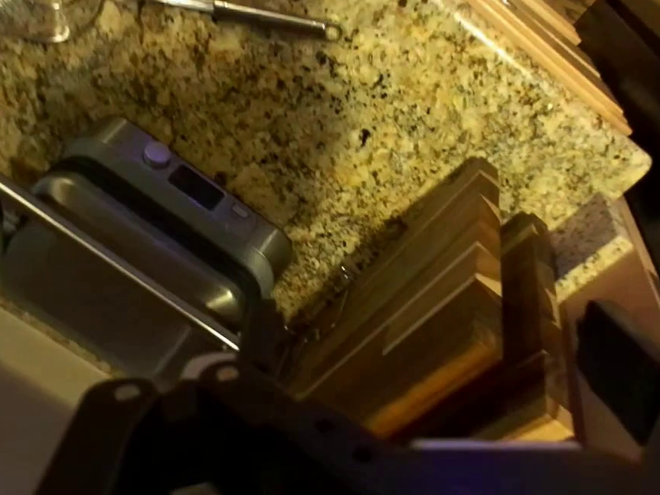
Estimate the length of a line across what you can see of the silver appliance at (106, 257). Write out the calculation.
Actual size ~ 26.3 cm
Edges: (57, 327), (177, 156)
Apparent size = sqrt((177 - 57)**2 + (327 - 156)**2) = 209 px
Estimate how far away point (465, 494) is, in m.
0.076
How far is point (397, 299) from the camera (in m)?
0.528
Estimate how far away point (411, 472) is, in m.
0.079
